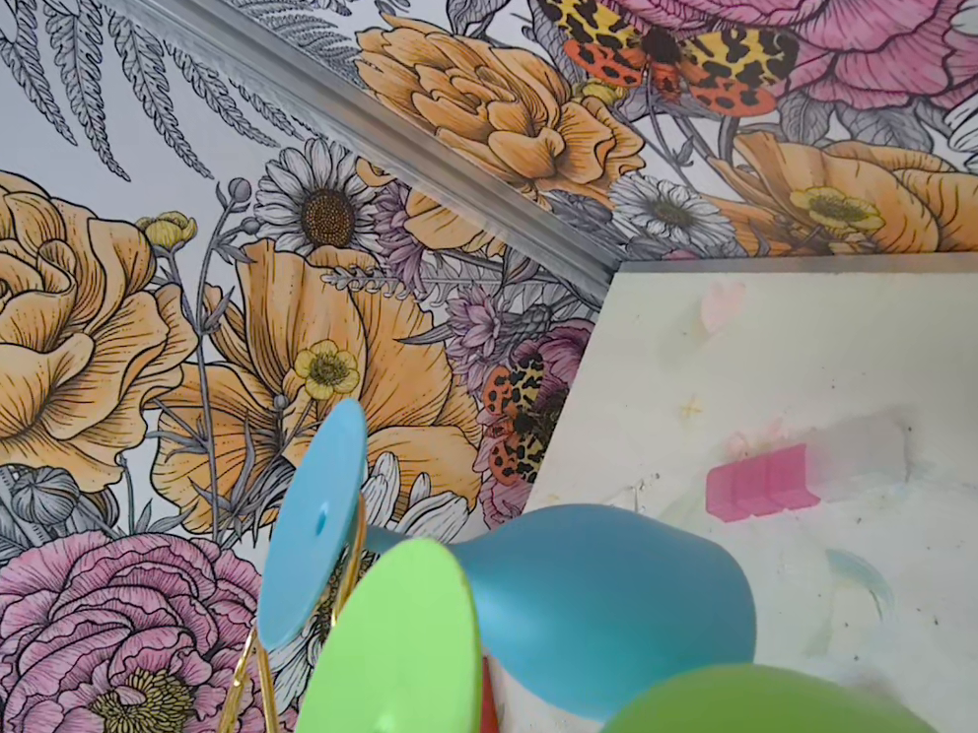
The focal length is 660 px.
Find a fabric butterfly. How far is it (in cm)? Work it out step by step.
Position in the image: (722, 64)
Opposite edges: (563, 31), (784, 79)
Size in the image = √((784 - 563)² + (79 - 31)²) = 226 px
Actual size ≈ 13.9 cm
Depth = focal length × actual size / size in the image = 660 × 13.9 / 226 = 40.6 cm
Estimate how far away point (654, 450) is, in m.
0.599
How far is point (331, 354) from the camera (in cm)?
69.1
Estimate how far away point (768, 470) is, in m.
0.468
